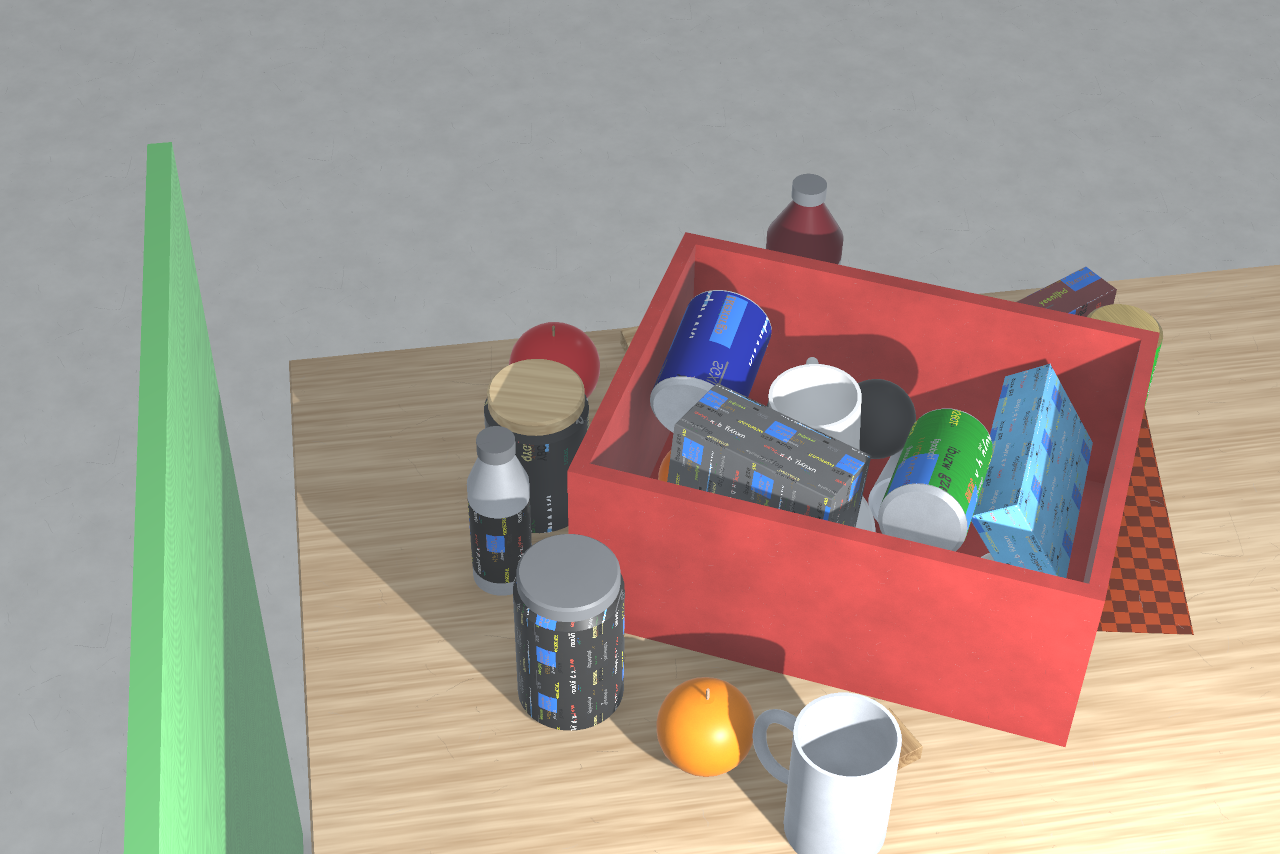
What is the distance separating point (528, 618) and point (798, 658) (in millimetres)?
232

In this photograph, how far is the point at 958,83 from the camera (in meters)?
3.459

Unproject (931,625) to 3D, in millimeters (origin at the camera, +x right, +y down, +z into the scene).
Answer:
(215, 147, 1452)

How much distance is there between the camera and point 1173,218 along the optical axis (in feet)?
10.472

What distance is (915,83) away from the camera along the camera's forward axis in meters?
3.458

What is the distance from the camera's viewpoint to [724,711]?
1435 millimetres

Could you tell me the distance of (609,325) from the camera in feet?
9.801

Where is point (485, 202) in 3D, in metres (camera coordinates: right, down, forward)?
(-0.252, -0.366, 3.201)

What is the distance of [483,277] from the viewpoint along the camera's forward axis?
3065mm

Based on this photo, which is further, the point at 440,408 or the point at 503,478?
the point at 440,408

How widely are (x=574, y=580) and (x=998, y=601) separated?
1.003ft

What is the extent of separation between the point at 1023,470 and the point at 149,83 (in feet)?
7.641

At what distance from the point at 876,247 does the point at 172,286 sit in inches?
70.06

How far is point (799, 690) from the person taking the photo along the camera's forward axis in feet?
5.030

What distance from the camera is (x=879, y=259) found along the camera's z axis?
3.108 meters

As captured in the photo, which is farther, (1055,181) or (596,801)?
(1055,181)

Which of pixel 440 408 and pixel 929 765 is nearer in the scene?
pixel 929 765
